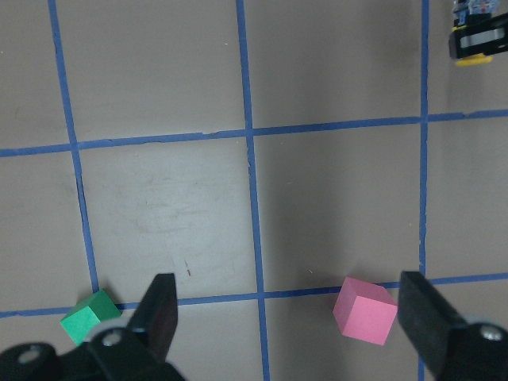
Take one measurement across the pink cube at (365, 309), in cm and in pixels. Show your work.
Real size ≈ 7.7 cm
Edge pixels: (357, 338), (372, 284)
Apparent size = √((372 - 357)² + (338 - 284)²) = 56 px
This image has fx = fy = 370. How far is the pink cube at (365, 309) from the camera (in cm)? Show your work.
Distance from the camera = focal length × real size / apparent size = 370 × 7.7 / 56 = 50.9 cm
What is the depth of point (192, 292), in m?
0.541
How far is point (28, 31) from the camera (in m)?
0.472
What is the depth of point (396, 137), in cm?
50.7
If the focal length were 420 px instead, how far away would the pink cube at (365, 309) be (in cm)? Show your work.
Distance from the camera = focal length × real size / apparent size = 420 × 7.7 / 56 = 57.8 cm
